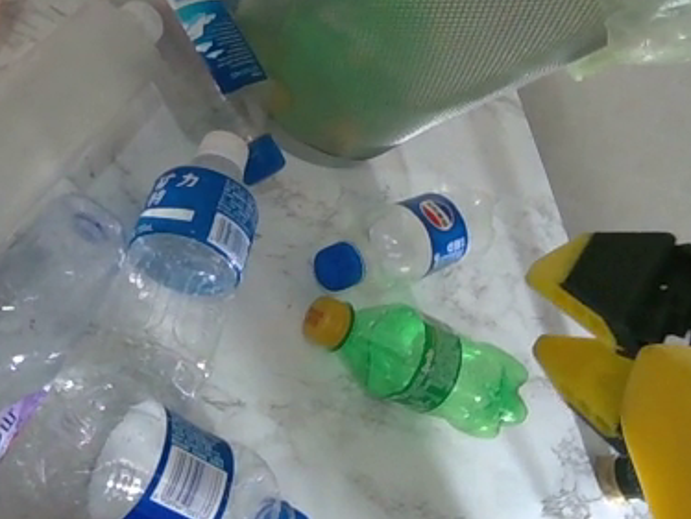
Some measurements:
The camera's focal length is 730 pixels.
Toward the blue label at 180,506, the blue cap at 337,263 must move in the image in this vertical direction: down.
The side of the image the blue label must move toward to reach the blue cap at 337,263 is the right.
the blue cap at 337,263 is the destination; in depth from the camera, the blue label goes farther
